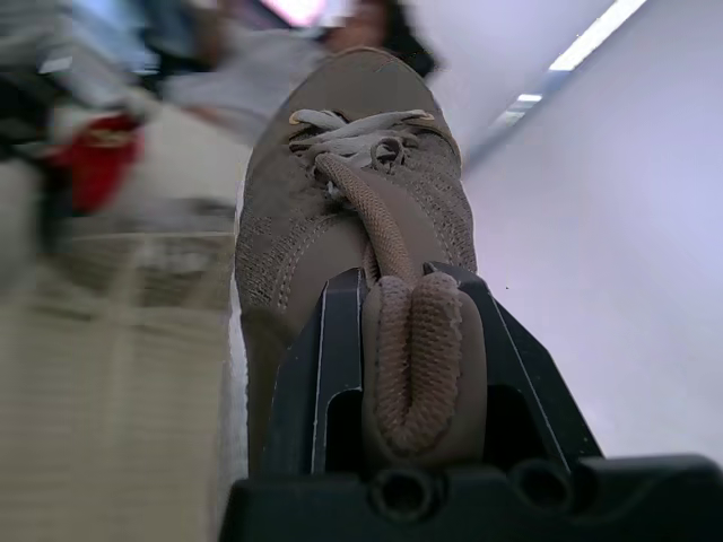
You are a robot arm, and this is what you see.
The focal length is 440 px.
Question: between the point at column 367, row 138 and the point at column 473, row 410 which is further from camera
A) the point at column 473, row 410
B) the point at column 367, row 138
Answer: B)

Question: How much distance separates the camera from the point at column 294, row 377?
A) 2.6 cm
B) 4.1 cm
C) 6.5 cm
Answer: C)

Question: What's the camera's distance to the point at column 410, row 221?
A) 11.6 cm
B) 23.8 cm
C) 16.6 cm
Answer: A)

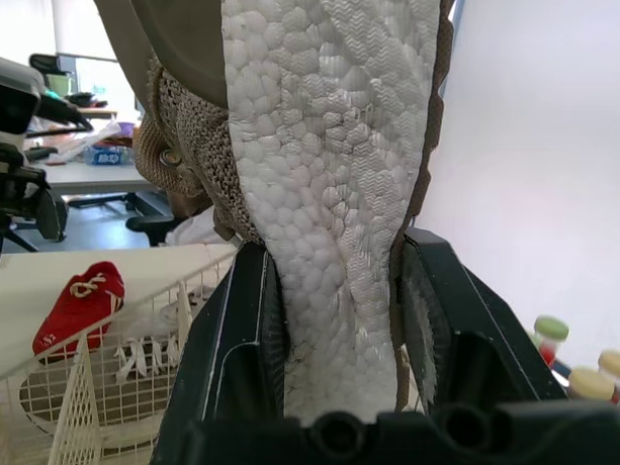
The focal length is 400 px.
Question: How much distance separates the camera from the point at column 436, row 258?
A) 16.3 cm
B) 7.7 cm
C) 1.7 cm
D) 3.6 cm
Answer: B)

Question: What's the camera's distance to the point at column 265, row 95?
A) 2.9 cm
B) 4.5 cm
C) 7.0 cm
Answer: C)

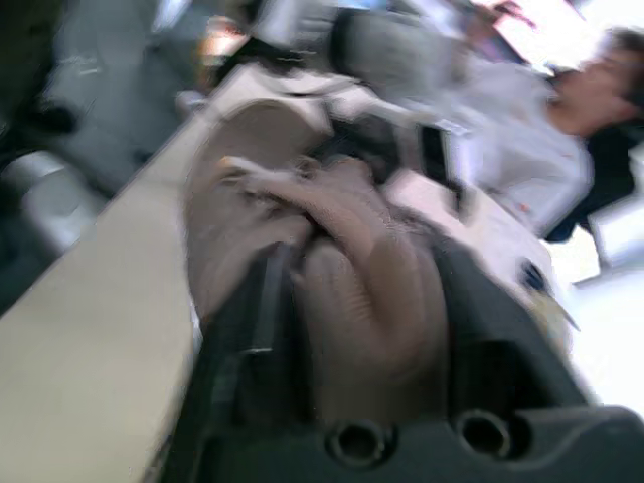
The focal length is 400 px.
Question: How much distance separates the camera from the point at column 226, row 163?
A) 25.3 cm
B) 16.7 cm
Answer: B)

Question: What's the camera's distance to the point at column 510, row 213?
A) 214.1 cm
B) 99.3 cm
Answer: B)

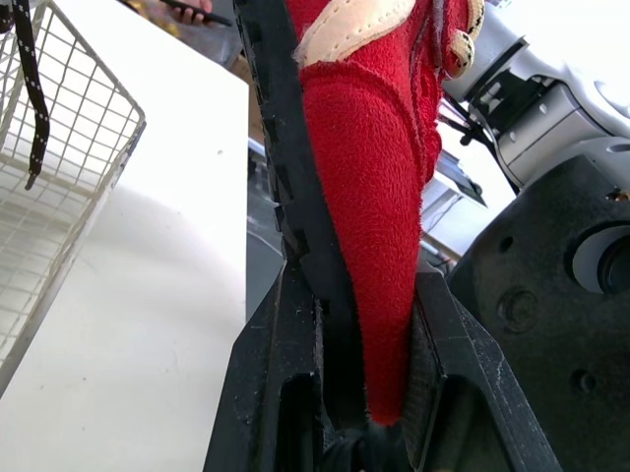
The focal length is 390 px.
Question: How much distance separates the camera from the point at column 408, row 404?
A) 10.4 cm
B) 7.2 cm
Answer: B)

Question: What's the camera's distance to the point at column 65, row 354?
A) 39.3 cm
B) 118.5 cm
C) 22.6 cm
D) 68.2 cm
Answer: C)

